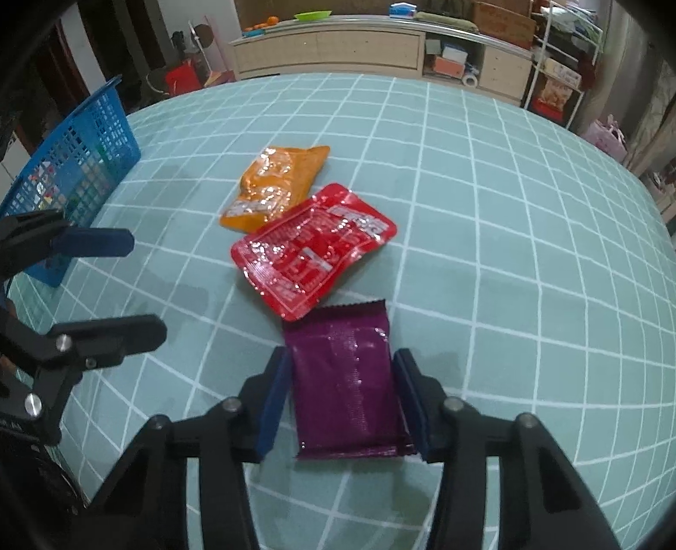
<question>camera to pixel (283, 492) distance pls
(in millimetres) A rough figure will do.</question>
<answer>93mm</answer>
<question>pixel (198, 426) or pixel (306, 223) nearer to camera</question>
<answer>pixel (198, 426)</answer>
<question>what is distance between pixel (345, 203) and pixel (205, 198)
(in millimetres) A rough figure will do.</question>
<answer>116mm</answer>
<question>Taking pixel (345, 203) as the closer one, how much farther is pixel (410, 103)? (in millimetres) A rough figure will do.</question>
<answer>74mm</answer>
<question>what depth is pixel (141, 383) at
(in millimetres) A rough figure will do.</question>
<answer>122mm</answer>
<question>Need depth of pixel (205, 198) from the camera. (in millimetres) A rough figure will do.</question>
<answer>190mm</answer>
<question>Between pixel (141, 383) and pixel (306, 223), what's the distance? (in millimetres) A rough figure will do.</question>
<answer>148mm</answer>
